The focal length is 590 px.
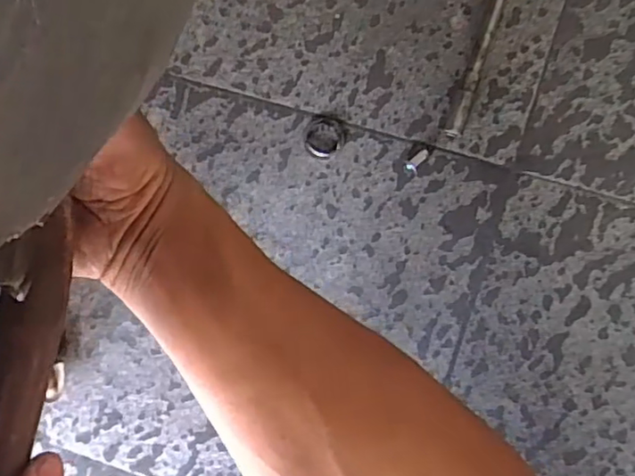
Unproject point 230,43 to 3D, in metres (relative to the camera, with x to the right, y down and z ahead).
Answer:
(-0.063, -0.141, 0.426)

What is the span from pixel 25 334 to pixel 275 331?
3.68 inches

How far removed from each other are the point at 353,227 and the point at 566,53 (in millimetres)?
186

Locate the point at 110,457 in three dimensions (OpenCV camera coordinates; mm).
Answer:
(-160, 169, 453)

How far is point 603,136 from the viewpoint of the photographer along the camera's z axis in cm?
39.3

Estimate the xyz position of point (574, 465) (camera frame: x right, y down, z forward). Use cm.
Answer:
(17.6, 15.6, 40.2)

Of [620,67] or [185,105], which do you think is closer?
[620,67]

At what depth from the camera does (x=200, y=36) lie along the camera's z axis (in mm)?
428

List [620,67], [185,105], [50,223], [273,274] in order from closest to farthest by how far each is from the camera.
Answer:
1. [50,223]
2. [273,274]
3. [620,67]
4. [185,105]

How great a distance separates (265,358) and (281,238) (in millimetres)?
194

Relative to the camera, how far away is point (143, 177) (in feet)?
0.807

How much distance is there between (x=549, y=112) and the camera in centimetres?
39.7

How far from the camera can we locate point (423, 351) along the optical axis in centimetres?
41.8

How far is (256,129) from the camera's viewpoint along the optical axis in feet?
1.395

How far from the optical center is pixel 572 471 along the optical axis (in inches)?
15.89

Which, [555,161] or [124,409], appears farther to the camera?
[124,409]

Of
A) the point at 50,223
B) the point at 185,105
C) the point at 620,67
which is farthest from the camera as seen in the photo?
the point at 185,105

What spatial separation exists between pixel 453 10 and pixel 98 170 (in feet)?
0.919

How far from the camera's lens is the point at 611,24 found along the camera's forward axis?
0.390 meters

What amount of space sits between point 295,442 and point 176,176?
0.123 m

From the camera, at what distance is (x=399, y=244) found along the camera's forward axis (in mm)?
415

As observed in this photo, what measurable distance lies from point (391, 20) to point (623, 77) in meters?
0.159
